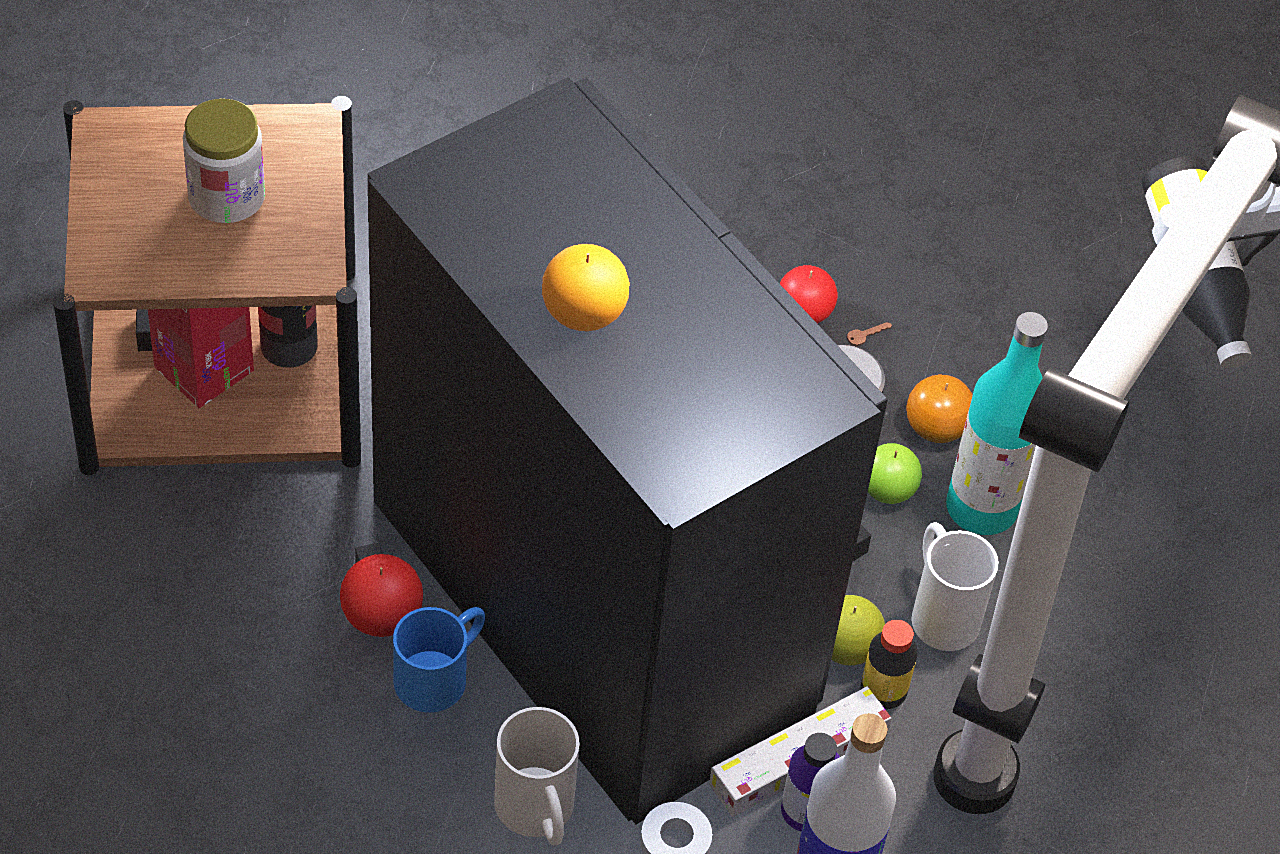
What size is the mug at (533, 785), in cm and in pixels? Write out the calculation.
Real span ≈ 12.6 cm
Opposite edges: (529, 836), (541, 707)
Span in pixels = √((541 − 529)² + (836 − 707)²) = 130 px
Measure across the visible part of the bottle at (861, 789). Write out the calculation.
Real span ≈ 7.3 cm
Opposite edges: (814, 779), (895, 797)
Span in pixels = √((895 − 814)² + (797 − 779)²) = 83 px
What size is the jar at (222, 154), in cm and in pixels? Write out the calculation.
Real span ≈ 12.1 cm
Opposite edges: (219, 99), (227, 222)
Span in pixels = √((227 − 219)² + (222 − 99)²) = 123 px
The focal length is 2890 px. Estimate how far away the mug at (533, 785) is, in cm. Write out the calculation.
Depth = focal length × real span ÷ span in pixels = 2890 × 12.6 ÷ 130 = 280.1 cm
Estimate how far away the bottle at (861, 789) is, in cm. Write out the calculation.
Depth = focal length × real span ÷ span in pixels = 2890 × 7.3 ÷ 83 = 254.2 cm
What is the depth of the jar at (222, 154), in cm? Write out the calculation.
Depth = focal length × real span ÷ span in pixels = 2890 × 12.1 ÷ 123 = 284.3 cm
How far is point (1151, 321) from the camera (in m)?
2.33
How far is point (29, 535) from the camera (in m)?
2.91
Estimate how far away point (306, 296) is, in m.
2.77
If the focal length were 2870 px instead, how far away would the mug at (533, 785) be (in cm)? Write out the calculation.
Depth = focal length × real span ÷ span in pixels = 2870 × 12.6 ÷ 130 = 278.2 cm
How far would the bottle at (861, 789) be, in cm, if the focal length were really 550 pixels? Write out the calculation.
Depth = focal length × real span ÷ span in pixels = 550 × 7.3 ÷ 83 = 48.4 cm
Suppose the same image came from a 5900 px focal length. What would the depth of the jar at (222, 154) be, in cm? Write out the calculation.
Depth = focal length × real span ÷ span in pixels = 5900 × 12.1 ÷ 123 = 580.4 cm
